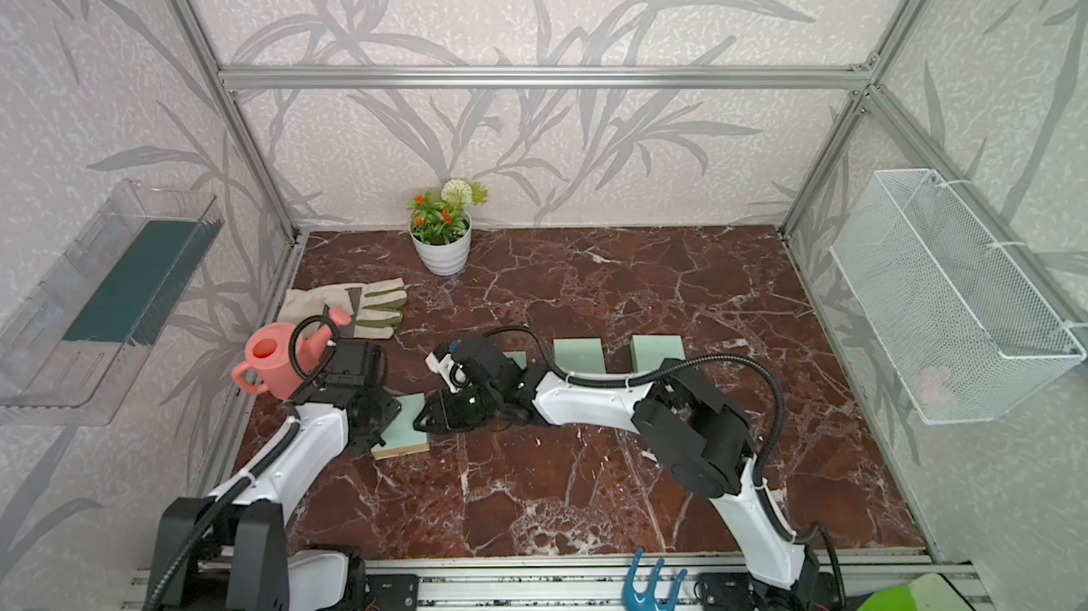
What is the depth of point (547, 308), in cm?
109.5
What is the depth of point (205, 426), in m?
0.949
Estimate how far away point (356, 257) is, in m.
1.190
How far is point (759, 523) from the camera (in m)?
0.589
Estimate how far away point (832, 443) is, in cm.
90.7
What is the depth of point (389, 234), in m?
1.233
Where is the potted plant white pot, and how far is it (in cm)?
(441, 223), 102.4 cm
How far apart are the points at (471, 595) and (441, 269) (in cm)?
60.9
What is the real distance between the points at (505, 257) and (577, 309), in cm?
21.5
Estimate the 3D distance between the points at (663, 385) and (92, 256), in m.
0.759
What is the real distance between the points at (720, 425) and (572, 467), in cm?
38.0
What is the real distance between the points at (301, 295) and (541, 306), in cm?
50.7
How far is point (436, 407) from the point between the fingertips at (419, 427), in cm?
9.7
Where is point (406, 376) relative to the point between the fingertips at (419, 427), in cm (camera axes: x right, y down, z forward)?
-4.5, -6.2, 11.6
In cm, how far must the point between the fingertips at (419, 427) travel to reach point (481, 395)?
16.0
